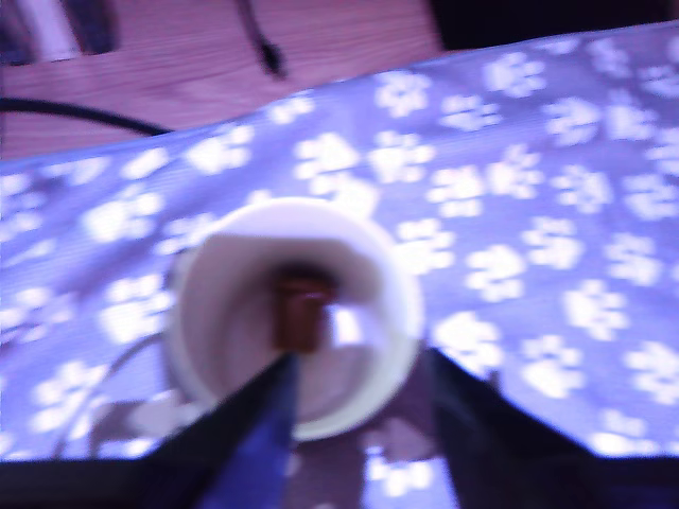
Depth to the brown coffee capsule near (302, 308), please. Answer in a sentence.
The range from the camera to the brown coffee capsule near (302, 308) is 21.3 cm.

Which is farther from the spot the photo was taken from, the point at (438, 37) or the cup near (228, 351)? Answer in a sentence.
Comparing how far the point at (438, 37) and the cup near (228, 351) are from the camera, the farther is the point at (438, 37).

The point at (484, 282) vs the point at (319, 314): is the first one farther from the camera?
yes

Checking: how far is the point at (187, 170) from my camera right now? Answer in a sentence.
The distance from the camera to the point at (187, 170) is 22.6 cm.

